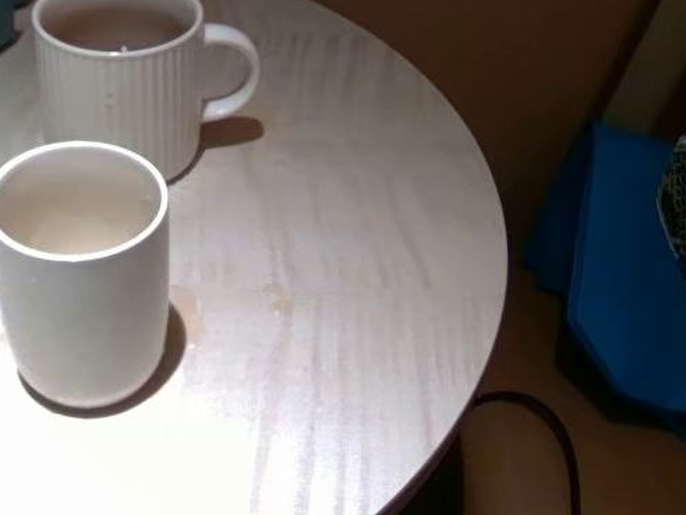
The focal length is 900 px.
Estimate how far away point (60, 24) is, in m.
0.515
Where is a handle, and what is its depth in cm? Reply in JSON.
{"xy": [222, 35], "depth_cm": 50.9}
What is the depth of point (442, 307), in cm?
45.5
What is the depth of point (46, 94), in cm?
49.7
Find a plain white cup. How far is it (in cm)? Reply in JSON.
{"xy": [78, 193], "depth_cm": 39.0}
